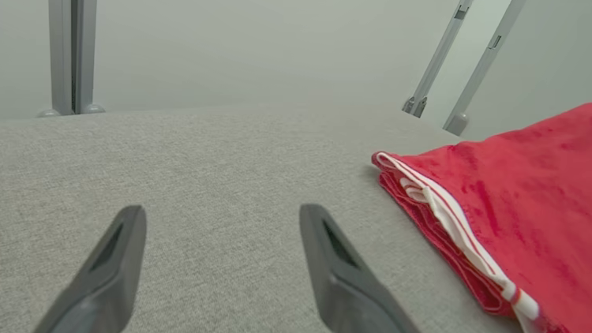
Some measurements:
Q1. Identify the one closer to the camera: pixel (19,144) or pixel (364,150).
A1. pixel (19,144)

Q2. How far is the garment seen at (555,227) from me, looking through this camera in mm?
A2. 276 millimetres

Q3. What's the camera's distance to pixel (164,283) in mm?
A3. 172 millimetres

